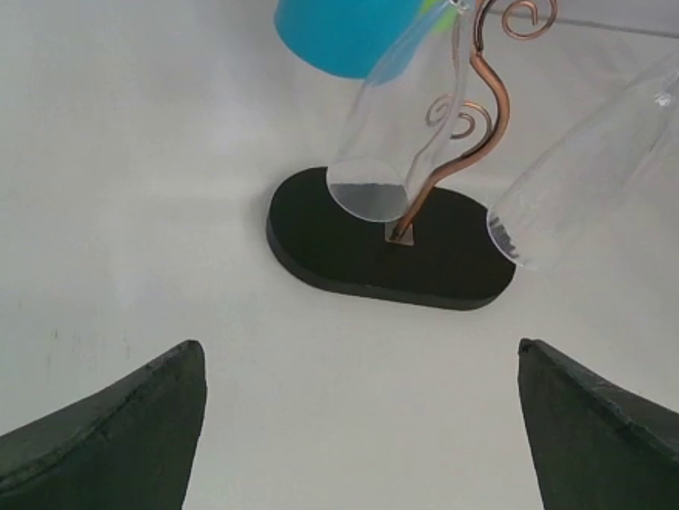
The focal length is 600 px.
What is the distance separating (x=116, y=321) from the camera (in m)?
0.419

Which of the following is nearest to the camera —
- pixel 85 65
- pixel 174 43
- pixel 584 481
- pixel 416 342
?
pixel 584 481

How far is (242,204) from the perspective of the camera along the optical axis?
19.88 inches

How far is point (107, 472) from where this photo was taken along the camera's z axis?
9.3 centimetres

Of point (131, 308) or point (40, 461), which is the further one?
point (131, 308)

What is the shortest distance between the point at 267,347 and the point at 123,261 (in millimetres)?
123

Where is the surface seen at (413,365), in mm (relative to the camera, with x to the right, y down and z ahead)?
(57, 85, 456)

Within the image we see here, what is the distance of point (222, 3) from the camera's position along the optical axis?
2.142 feet

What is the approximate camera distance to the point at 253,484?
378 mm

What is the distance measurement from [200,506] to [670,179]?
0.619m

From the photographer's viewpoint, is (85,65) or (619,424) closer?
(619,424)

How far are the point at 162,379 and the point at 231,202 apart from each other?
15.53 inches

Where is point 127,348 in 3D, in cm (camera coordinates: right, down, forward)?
(-14.3, 6.4, 41.0)

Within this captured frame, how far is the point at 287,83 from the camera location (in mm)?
606

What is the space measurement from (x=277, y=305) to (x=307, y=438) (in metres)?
0.104

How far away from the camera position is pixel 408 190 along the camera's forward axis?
0.453 meters

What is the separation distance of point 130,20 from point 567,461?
611 millimetres

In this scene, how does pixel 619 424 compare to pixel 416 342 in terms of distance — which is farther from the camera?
pixel 416 342

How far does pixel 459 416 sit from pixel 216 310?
0.646 feet

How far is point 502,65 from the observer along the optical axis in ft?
2.378

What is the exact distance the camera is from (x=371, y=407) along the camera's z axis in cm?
42.8

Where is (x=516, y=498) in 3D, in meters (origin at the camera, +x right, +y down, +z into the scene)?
(0.127, 0.174, 0.414)

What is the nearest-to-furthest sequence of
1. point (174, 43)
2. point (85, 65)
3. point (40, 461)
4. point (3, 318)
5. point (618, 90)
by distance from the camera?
point (40, 461)
point (3, 318)
point (85, 65)
point (174, 43)
point (618, 90)
